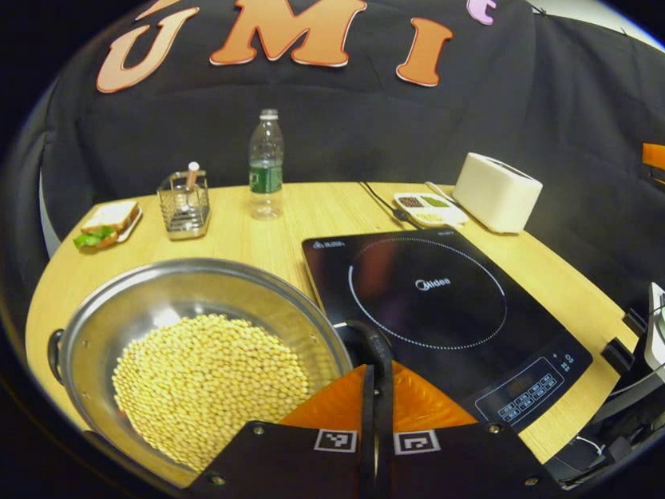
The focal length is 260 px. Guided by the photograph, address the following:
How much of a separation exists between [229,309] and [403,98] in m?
0.691

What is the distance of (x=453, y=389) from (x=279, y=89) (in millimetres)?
722

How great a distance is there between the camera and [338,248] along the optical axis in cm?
32.0

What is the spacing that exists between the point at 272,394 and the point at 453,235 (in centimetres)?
35.2

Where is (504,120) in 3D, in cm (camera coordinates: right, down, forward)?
(56.3, -50.8, 61.3)

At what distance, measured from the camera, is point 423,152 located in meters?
0.691

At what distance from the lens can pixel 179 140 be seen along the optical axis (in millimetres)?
549

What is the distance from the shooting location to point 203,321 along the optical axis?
230 mm

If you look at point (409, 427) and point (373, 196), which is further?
point (373, 196)

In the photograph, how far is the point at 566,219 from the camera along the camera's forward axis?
69.6 cm

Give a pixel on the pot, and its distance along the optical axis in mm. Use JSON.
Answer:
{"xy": [197, 355], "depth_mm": 195}

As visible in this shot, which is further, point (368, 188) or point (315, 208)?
point (368, 188)

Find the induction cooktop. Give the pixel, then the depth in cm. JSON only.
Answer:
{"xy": [445, 306], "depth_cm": 24.6}

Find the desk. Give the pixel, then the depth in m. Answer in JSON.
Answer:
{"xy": [245, 235], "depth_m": 0.426}

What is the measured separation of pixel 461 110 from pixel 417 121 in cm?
16.5

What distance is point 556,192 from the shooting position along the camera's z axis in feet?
2.364

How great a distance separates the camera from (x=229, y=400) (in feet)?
0.539

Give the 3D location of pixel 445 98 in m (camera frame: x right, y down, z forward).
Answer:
(0.312, -0.509, 0.572)

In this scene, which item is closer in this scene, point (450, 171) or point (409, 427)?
point (409, 427)

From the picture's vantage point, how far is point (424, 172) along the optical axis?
740mm
